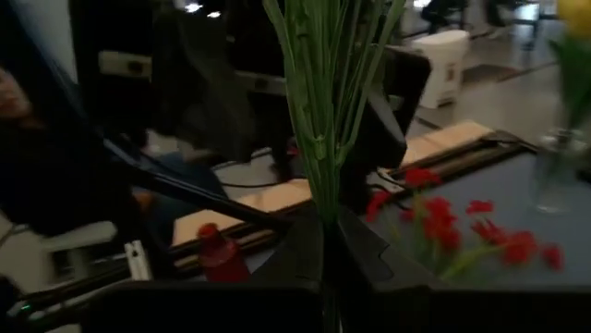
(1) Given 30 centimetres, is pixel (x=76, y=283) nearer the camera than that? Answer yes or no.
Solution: No.
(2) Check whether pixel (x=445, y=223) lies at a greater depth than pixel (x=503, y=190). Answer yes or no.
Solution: No.
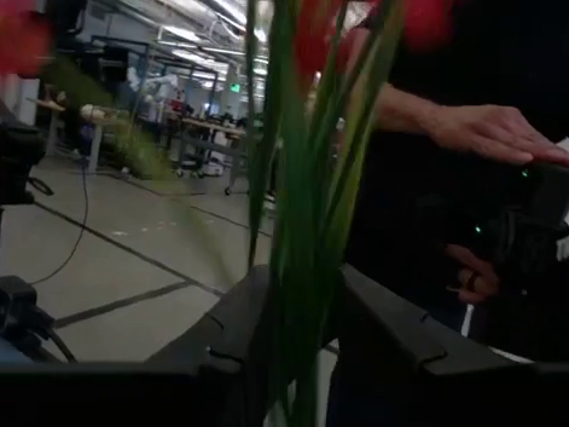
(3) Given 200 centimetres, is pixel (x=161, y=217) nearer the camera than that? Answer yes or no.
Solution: No.
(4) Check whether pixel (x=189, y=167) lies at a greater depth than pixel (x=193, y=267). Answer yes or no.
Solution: Yes.
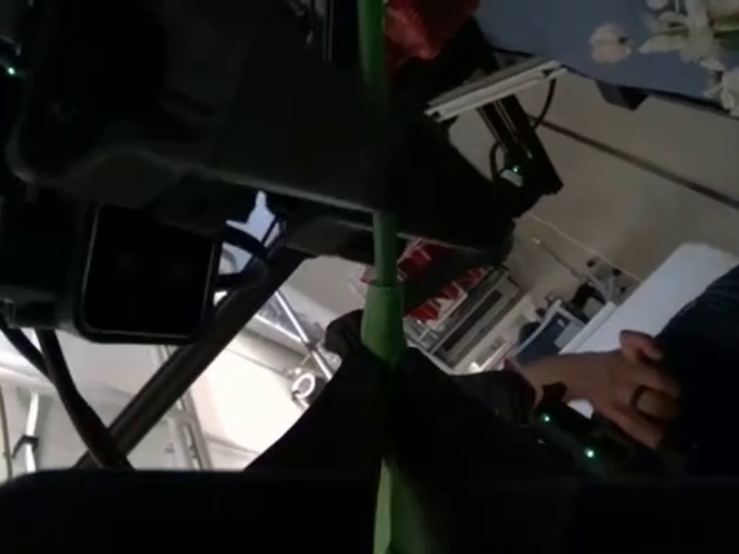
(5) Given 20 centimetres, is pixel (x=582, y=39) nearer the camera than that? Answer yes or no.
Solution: No.
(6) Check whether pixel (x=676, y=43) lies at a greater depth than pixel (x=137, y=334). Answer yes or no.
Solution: Yes.
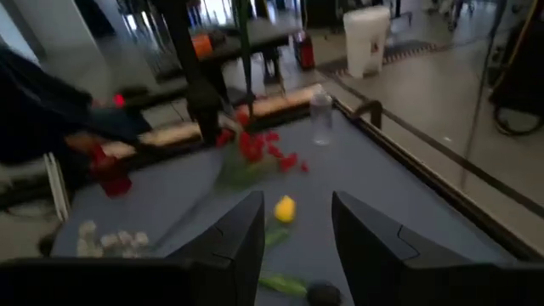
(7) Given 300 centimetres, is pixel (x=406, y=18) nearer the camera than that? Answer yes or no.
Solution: No.
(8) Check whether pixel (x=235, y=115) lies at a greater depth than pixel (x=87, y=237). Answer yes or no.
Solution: Yes.
